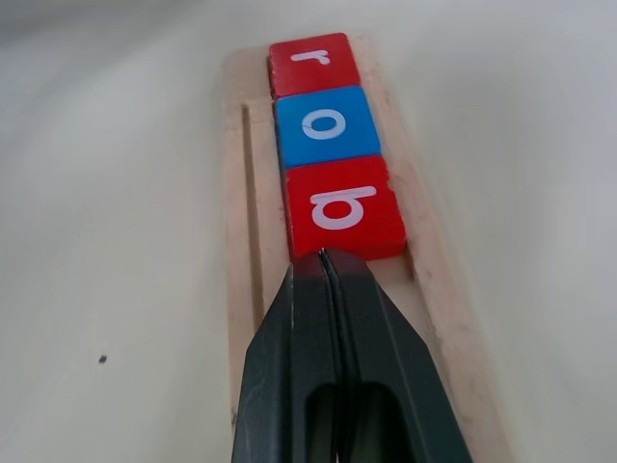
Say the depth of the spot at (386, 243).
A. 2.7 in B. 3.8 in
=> B
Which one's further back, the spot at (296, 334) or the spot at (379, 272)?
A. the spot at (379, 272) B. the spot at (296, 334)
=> A
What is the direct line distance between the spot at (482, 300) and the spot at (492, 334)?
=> 0.4 in
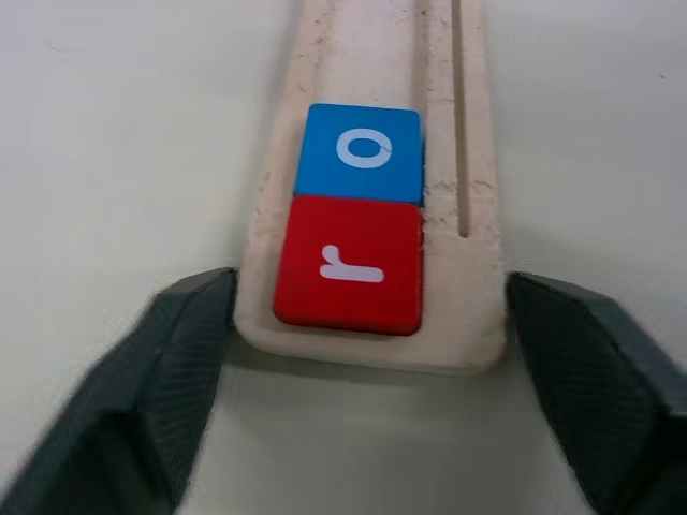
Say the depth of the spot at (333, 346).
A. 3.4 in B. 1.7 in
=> A
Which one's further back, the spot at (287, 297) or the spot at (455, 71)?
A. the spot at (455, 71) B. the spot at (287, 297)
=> A
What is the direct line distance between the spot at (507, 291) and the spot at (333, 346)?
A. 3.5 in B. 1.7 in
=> B
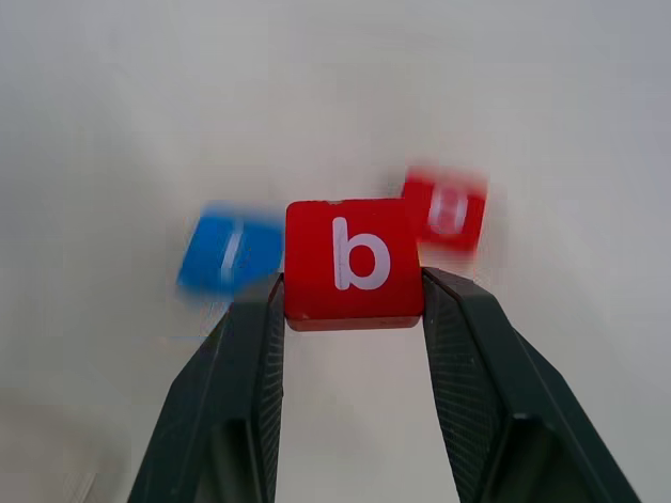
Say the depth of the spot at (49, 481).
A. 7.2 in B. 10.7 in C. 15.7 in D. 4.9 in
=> D
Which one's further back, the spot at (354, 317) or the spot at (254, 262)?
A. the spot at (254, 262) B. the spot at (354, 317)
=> A
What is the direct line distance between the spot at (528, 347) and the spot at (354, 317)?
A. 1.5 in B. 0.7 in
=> A
